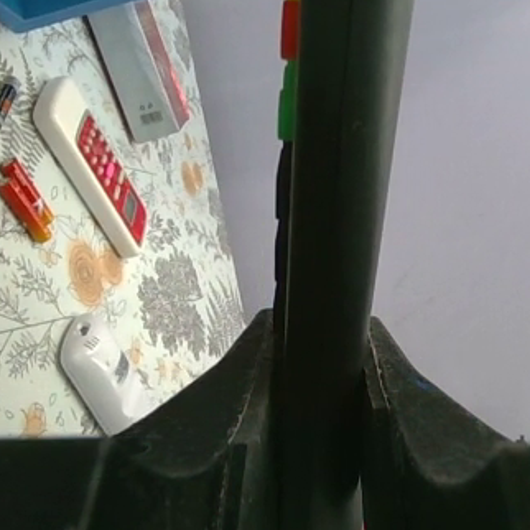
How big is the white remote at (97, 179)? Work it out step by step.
Real size ≈ 13.2 cm
Edges: (45, 86), (138, 251)
Size in pixels = √((138 - 45)² + (251 - 86)²) = 189 px
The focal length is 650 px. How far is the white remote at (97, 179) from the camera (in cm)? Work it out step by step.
Distance from the camera = focal length · real size / size in pixels = 650 · 13.2 / 189 = 45.4 cm
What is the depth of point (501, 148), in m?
0.806
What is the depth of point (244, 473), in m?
0.066
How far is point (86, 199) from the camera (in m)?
0.442
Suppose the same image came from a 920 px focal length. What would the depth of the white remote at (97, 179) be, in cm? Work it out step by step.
Distance from the camera = focal length · real size / size in pixels = 920 · 13.2 / 189 = 64.3 cm
